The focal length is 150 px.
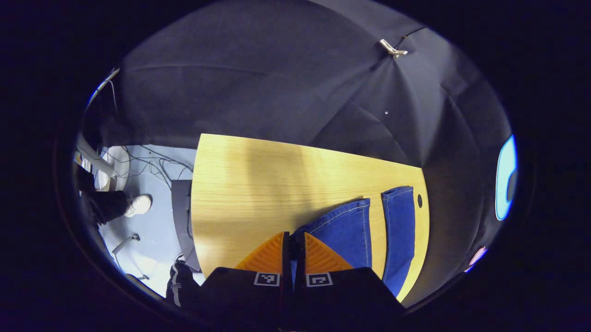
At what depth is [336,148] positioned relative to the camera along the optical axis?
60.0cm

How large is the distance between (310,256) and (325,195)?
5.55 inches

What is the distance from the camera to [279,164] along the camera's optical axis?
0.723 feet

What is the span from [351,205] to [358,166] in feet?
0.347

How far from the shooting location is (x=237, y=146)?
20.6cm

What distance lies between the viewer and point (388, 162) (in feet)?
1.151

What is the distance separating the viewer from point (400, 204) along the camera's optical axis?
0.288m

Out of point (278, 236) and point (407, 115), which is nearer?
point (278, 236)

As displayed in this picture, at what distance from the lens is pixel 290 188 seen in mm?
210

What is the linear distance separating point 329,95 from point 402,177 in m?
0.374

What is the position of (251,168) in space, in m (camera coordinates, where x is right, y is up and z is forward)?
(-0.062, 0.002, 0.200)

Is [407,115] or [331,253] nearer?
[331,253]

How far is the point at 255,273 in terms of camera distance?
6.6 centimetres

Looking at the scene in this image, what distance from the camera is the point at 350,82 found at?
0.382 meters

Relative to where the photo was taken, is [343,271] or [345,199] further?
[345,199]

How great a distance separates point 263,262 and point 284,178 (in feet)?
0.468

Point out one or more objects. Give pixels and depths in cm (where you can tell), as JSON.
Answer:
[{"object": "pale wooden table", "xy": [258, 185], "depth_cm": 19.4}, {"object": "grey floor", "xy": [153, 221]}]

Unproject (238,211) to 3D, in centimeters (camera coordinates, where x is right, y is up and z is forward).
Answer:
(-7.1, -6.0, 16.8)
